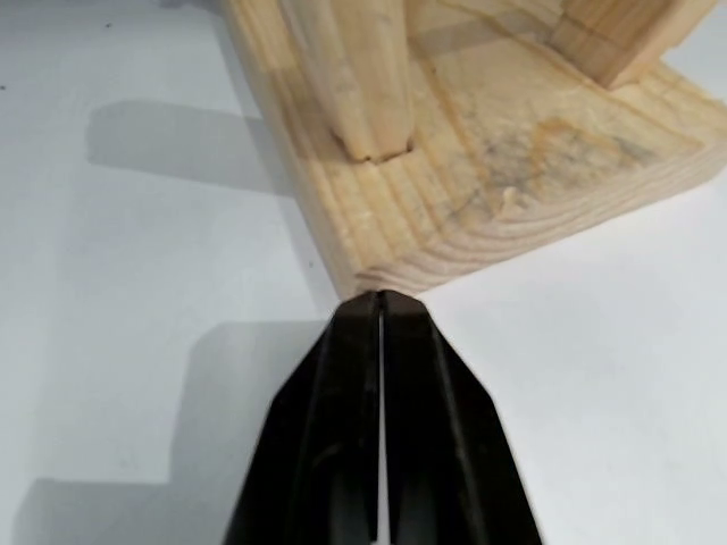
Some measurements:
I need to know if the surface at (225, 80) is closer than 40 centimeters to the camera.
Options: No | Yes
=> Yes
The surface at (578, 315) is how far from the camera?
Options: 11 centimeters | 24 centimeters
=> 11 centimeters
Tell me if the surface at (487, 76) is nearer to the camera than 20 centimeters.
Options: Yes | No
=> Yes
